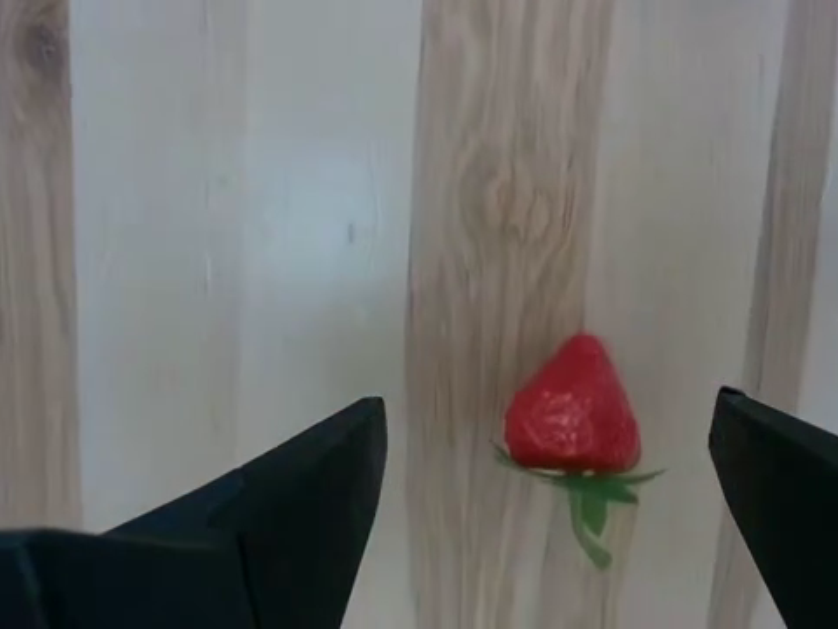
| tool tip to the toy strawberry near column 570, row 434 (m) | 0.014 |
